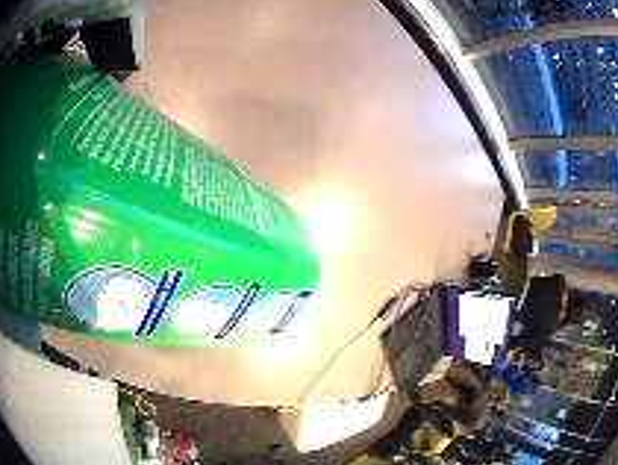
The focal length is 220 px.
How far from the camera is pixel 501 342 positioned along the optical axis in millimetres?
475

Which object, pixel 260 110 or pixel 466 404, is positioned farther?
pixel 466 404

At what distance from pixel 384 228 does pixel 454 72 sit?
1688 mm

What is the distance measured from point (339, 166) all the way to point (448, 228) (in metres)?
0.441

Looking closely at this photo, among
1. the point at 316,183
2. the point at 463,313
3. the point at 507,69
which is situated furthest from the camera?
the point at 507,69

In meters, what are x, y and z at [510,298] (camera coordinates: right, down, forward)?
(0.523, 0.191, 0.425)

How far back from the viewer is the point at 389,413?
5.800ft

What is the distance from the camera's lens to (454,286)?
54.5 centimetres

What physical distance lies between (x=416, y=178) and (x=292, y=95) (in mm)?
351

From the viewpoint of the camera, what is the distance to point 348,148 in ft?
1.293

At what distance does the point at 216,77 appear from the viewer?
0.901ft

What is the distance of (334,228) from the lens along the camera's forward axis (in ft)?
1.322

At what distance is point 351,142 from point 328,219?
154mm

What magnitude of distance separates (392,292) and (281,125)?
0.437 m

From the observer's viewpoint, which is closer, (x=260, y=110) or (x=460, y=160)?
(x=260, y=110)

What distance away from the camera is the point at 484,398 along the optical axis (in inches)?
35.67

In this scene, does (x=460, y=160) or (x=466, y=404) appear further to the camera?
(x=466, y=404)

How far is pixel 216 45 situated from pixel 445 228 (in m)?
0.705

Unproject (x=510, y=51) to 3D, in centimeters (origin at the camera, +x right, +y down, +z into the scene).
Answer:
(151.8, -144.6, 91.1)

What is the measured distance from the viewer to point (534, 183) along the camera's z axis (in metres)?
2.078

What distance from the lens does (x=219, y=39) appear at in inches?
10.25

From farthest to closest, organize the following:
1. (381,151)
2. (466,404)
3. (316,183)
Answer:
(466,404) > (381,151) > (316,183)

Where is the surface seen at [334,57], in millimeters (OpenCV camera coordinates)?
(34, -328, 344)
